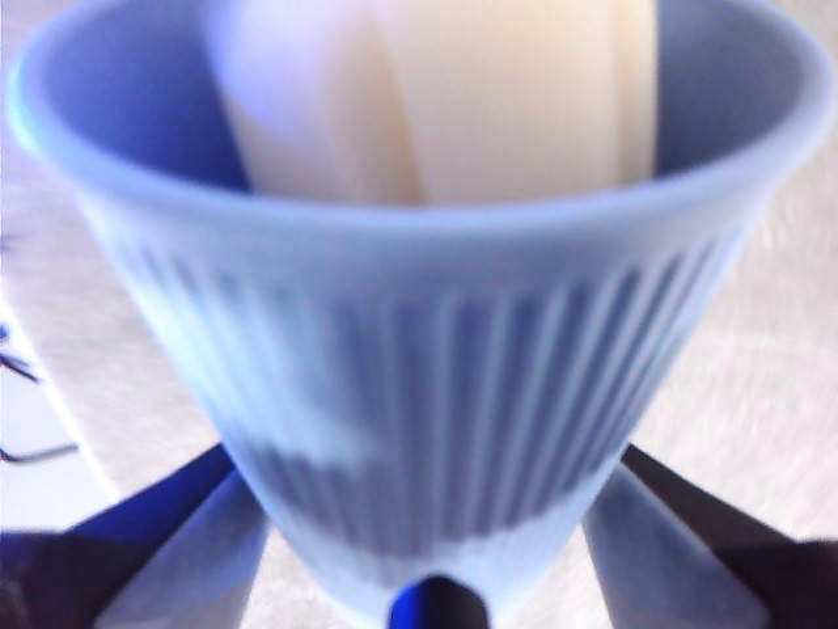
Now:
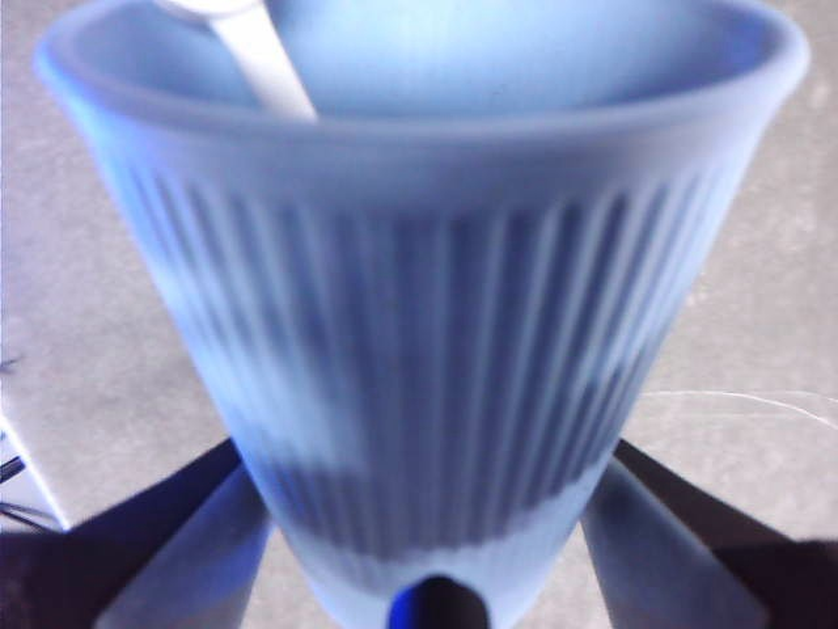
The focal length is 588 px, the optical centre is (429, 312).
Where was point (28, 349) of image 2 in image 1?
[30, 225]
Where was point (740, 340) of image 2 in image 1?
[806, 287]
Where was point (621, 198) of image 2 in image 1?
moved
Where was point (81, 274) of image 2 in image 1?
hidden
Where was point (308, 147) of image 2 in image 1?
moved
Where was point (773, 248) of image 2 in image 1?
out of view
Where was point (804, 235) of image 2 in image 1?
out of view
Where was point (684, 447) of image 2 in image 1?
[722, 392]
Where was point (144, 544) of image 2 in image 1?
on the gripper
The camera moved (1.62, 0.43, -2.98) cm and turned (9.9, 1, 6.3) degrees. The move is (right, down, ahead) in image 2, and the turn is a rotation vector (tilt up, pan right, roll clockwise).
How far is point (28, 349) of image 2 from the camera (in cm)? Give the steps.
Same point in image 1: (30, 225)
Lens distortion: small
Corrected for the turn = (30, 225) rotated by (-9.9, -1, -6.3) degrees = (15, 372)
Parallax in y = 372 − 349 = 23 px
Pixels from centre = 372 − 312 = 60 px
Depth = (focal length × move down − pixels from centre × move ahead) ÷ parallax = (588 × 0.43 − 60 × (-2.98)) ÷ 23 = (252.84 − (-178.8)) ÷ 23 = 431.64 ÷ 23 = 18.8 cm
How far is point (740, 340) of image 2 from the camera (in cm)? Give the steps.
Same point in image 1: (806, 287)
Lens distortion: small
Corrected for the turn = (806, 287) rotated by (-9.9, -1, -6.3) degrees = (793, 348)
Parallax in x = 793 − 740 = 53 px
Pixels from centre = 793 − 429 = 364 px
Depth = (focal length × move right − pixels from centre × move ahead) ÷ parallax = (588 × 1.62 − 364 × (-2.98)) ÷ 53 = (952.56 − (-1084.72)) ÷ 53 = 2037.28 ÷ 53 = 38.4 cm
